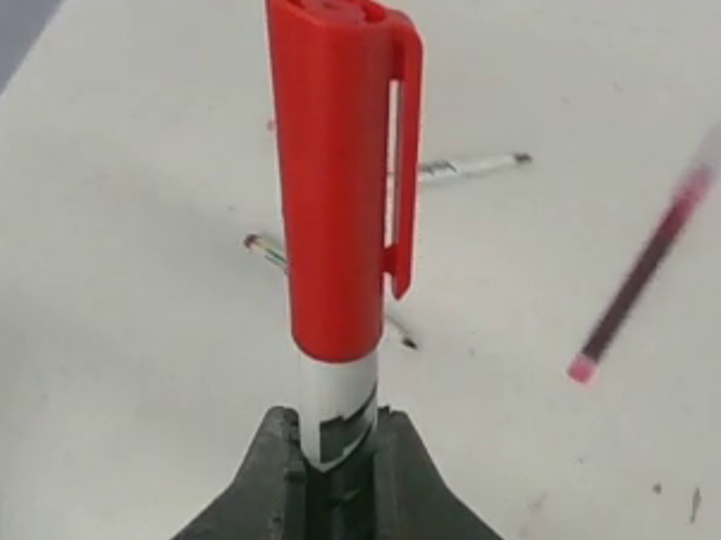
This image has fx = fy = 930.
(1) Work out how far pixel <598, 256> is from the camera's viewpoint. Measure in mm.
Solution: I'd estimate 448 millimetres.
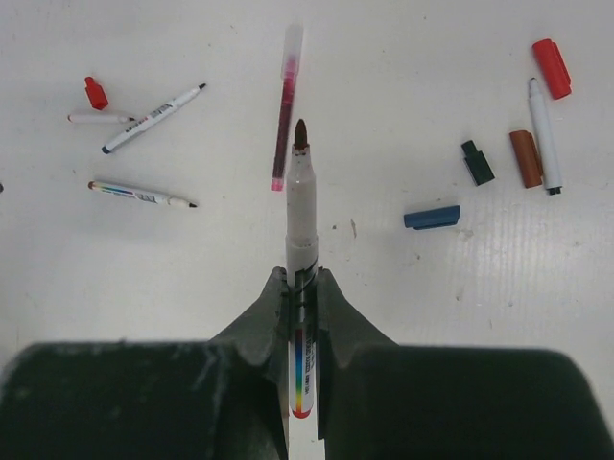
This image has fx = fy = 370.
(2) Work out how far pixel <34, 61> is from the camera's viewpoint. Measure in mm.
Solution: I'd estimate 427 millimetres.
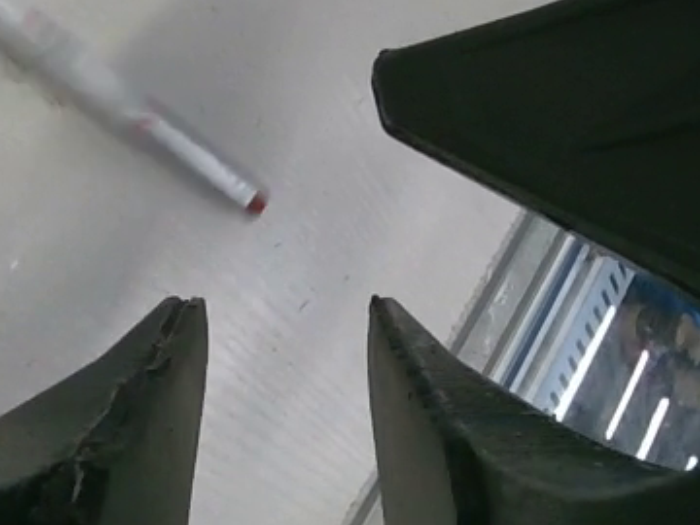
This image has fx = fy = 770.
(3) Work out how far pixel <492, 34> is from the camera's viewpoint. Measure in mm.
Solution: I'd estimate 126 millimetres.
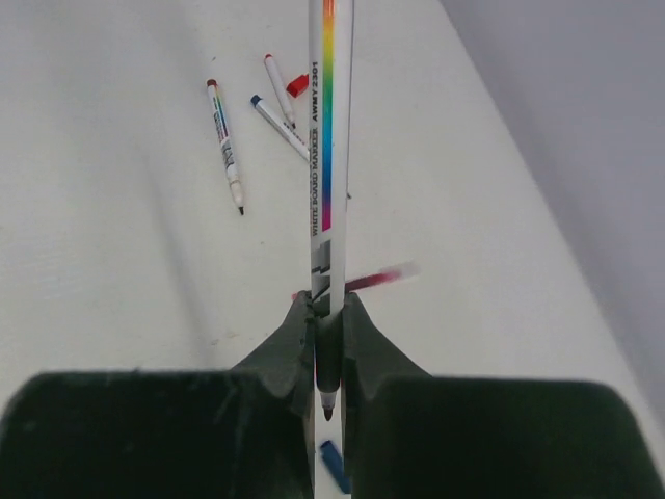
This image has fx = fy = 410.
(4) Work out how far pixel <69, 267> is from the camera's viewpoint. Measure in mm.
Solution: I'd estimate 269 millimetres.
